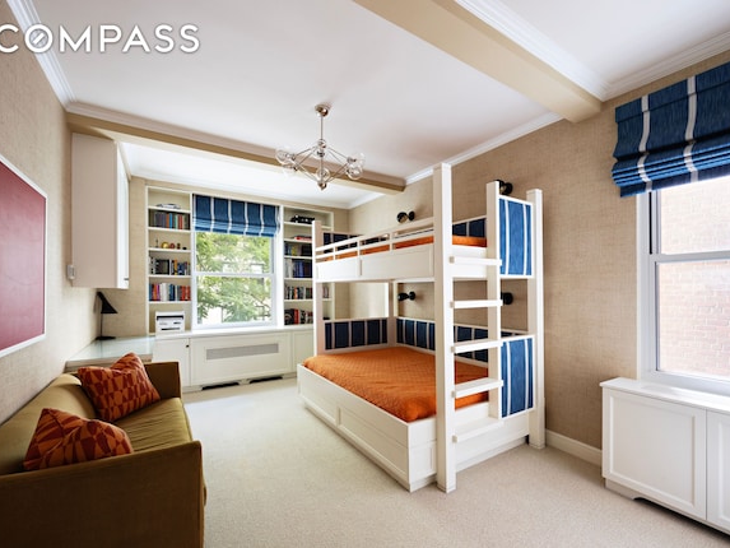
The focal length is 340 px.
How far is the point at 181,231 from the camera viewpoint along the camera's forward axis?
458 cm

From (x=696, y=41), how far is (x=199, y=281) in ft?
17.0

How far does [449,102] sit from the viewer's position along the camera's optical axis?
256cm

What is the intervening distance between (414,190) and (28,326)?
360 cm

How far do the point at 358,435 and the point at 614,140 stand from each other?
9.20 ft

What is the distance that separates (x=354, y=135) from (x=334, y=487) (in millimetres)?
2776

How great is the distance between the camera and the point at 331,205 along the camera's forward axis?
5.61m

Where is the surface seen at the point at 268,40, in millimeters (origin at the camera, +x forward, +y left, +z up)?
(1910, 528, 1283)

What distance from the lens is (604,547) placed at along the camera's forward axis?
1638 millimetres

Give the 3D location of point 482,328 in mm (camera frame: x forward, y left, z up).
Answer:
(3175, -1095, -504)

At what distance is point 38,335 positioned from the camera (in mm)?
1953

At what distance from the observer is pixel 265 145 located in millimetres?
3348

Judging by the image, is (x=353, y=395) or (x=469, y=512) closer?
(x=469, y=512)

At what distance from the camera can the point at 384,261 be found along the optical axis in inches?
107

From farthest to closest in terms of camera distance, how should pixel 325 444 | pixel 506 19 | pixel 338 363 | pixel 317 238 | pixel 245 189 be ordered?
pixel 245 189 → pixel 317 238 → pixel 338 363 → pixel 325 444 → pixel 506 19

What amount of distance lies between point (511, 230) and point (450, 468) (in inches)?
65.2

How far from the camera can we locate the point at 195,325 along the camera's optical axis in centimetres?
463

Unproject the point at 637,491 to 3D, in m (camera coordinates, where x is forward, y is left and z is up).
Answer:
(1.95, -1.59, -1.26)

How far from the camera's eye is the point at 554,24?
69.7 inches

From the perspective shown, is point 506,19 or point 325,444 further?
point 325,444

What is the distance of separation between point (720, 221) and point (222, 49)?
307cm

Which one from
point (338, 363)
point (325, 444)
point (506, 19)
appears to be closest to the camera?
point (506, 19)

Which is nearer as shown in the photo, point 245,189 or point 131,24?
point 131,24
